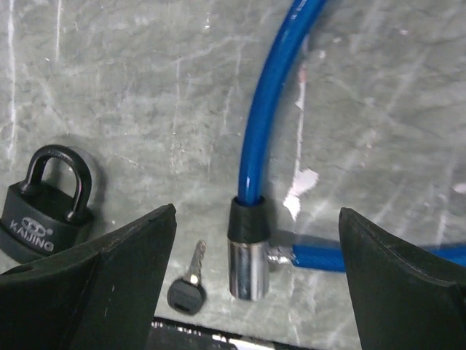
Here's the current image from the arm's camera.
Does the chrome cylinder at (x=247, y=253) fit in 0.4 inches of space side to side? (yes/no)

no

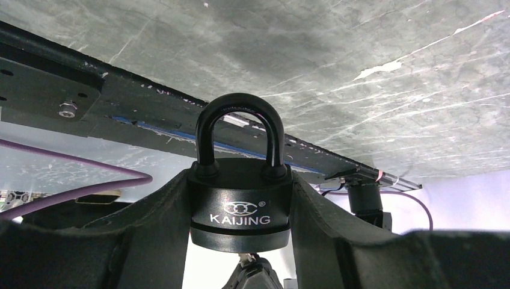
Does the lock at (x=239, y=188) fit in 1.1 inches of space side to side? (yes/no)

no

